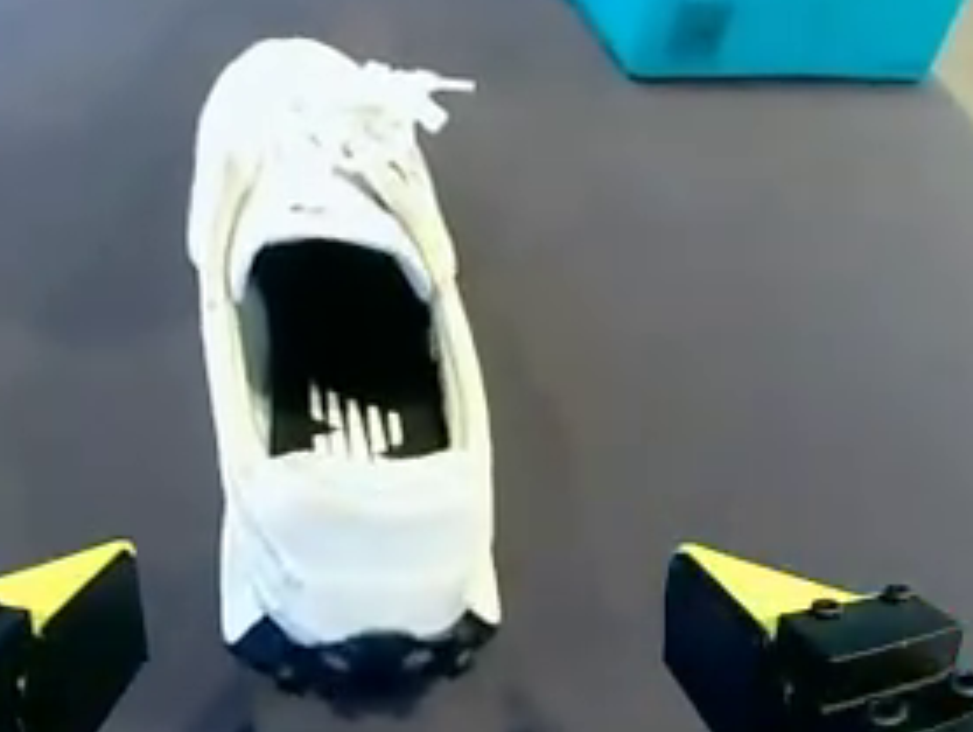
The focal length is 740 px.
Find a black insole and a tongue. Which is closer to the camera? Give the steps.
Black insole: pixel (348, 323), depth: about 26.0 cm
Tongue: pixel (327, 208), depth: about 21.1 cm
Comparison: 21.1 < 26.0
Answer: tongue
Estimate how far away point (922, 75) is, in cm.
48.4
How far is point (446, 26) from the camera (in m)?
0.464
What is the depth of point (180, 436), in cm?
27.3
